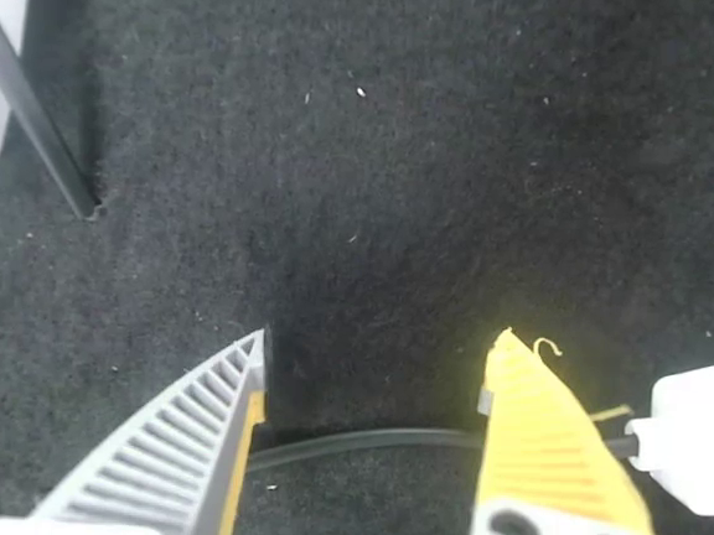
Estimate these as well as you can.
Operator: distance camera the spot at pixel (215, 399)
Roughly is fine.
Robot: 0.10 meters.
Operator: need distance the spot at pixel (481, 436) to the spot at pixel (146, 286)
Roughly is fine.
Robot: 0.08 meters.
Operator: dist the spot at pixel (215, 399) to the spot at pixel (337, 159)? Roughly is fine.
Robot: 0.06 meters.
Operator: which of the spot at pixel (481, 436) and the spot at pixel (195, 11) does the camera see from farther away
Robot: The spot at pixel (481, 436).
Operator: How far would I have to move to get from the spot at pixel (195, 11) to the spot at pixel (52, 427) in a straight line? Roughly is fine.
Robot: 0.09 meters.
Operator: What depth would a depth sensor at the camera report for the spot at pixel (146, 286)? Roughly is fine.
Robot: 0.12 meters.
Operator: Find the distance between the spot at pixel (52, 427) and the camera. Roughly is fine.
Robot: 0.12 meters.
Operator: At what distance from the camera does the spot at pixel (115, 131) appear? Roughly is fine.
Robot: 0.11 meters.
